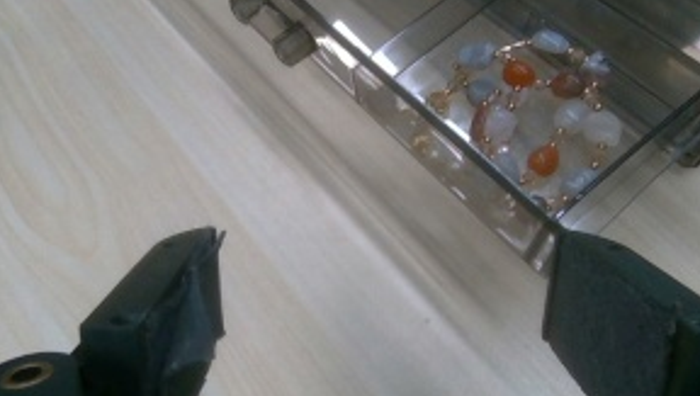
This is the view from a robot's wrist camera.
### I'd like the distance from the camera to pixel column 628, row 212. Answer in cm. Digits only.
18.1

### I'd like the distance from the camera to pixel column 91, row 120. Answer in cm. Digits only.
20.8

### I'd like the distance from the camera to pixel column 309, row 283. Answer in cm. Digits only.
17.1

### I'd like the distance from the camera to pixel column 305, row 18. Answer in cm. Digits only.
15.9

